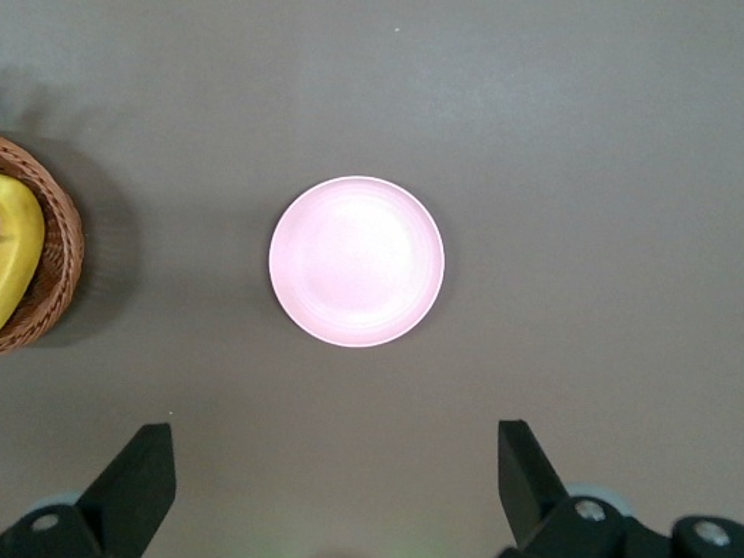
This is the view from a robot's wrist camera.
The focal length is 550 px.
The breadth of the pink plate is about 19.7 cm.
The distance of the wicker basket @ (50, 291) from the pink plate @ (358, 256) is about 35.1 cm.
